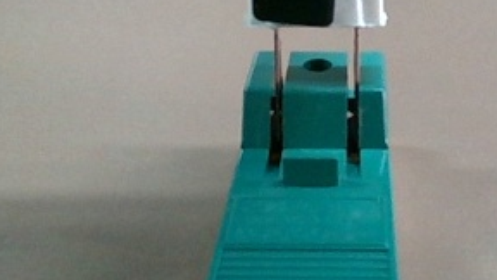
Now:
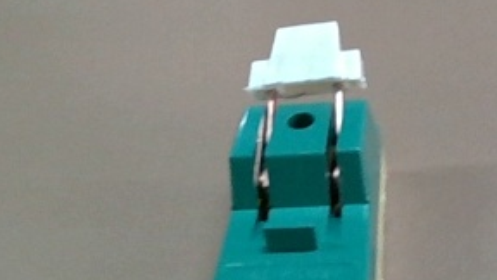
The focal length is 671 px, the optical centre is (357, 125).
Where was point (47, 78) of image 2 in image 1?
[12, 45]
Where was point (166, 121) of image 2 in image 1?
[146, 90]
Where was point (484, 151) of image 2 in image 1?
[481, 132]
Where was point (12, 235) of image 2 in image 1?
out of view
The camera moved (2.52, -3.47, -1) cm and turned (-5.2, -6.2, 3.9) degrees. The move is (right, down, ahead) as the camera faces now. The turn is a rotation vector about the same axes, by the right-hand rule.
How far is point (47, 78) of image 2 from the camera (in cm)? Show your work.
Match in image 1: (12, 45)
Lens distortion: small
With the camera's turn undone = (12, 45) rotated by (5.2, 6.2, -3.9) degrees = (89, 8)
Disparity in y = 8 - 78 = -70 px
Pixels from centre = 8 - 125 = -117 px
Depth = (focal length * move down - pixels from centre * move ahead) / disparity = (671 * (-3.47) - (-117) * (-1)) / (-70) = (-2328.37 - 117) / (-70) = -2445.37 / (-70) = 34.9 cm
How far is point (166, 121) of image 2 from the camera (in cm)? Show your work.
Match in image 1: (146, 90)
Lens distortion: small
With the camera's turn undone = (146, 90) rotated by (5.2, 6.2, -3.9) degrees = (218, 42)
Disparity in y = 42 - 121 = -79 px
Pixels from centre = 42 - 125 = -83 px
Depth = (focal length * move down - pixels from centre * move ahead) / disparity = (671 * (-3.47) - (-83) * (-1)) / (-79) = (-2328.37 - 83) / (-79) = -2411.37 / (-79) = 30.5 cm
